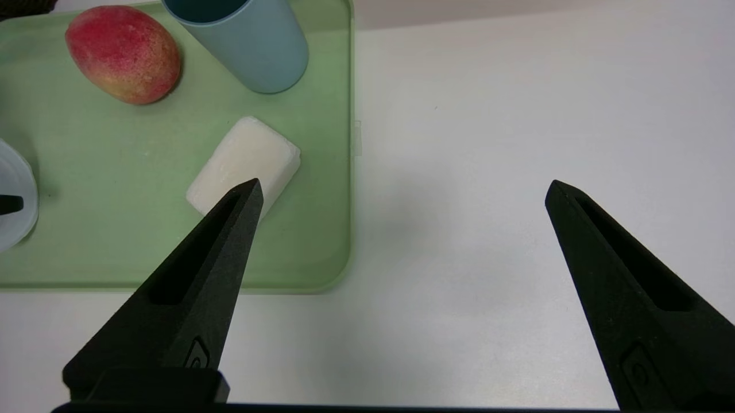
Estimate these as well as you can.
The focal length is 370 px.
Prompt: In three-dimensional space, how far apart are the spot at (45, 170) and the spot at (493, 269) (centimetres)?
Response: 41.3

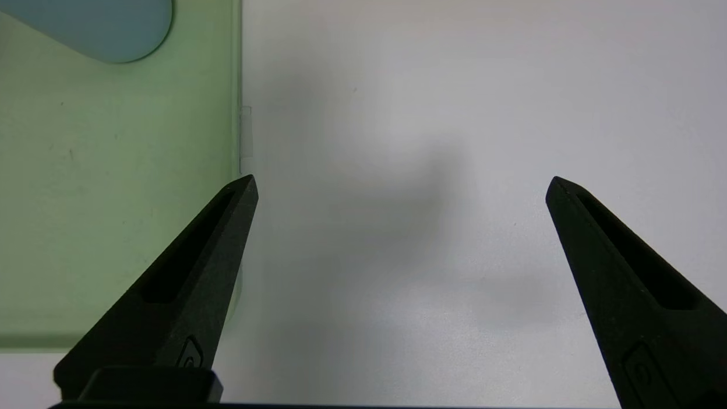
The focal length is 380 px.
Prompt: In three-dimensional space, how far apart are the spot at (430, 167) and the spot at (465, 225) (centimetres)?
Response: 3.9

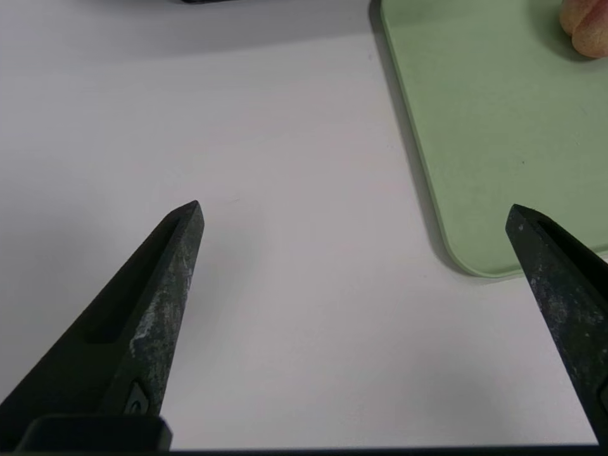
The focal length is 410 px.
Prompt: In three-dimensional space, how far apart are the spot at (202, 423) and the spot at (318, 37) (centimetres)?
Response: 31.1

